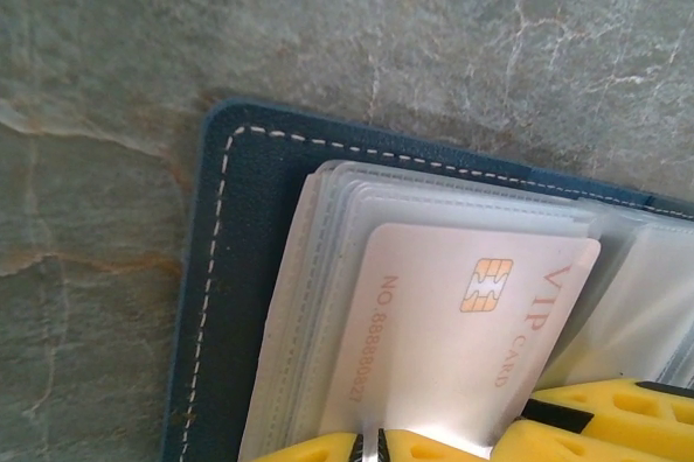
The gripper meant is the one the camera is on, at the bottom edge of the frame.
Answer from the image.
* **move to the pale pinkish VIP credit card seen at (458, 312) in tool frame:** 0.017 metres right, 0.029 metres up, 0.006 metres forward
